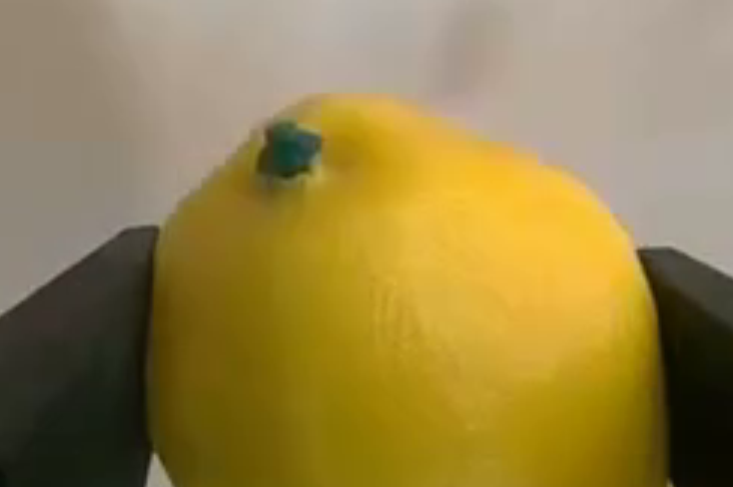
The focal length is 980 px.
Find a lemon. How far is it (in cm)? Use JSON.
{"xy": [413, 434], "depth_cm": 7.9}
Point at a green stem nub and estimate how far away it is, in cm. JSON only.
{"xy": [292, 145], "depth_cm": 9.0}
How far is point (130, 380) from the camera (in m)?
0.09
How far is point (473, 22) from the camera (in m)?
0.20
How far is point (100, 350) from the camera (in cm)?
8.0
